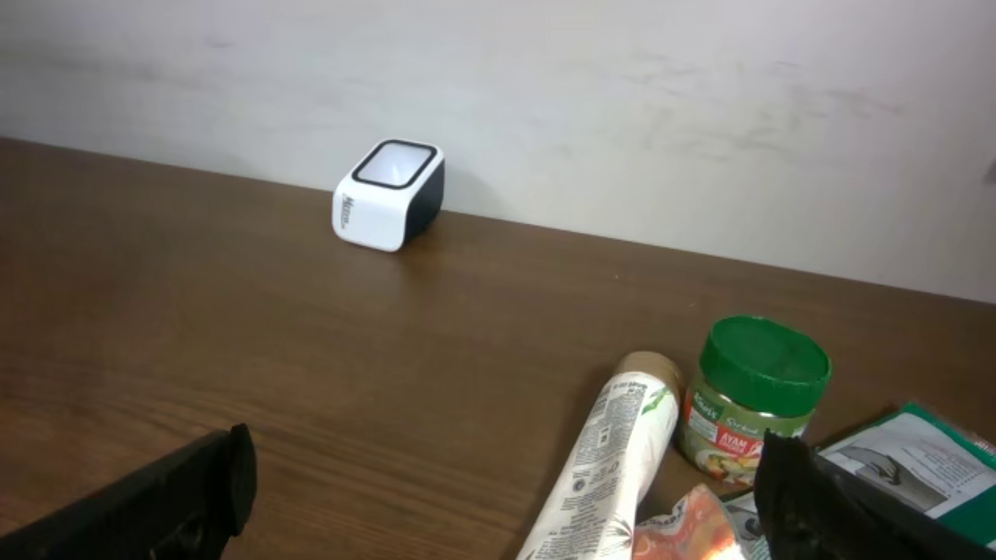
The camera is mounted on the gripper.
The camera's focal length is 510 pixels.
In a copy of this image mirrored top-to-bottom, is the green jar to the left or right of the green packet at pixel x=928, y=464?

left

Between the green jar and the image centre, which has the smaller pixel x-coordinate, the centre or the object?

the centre

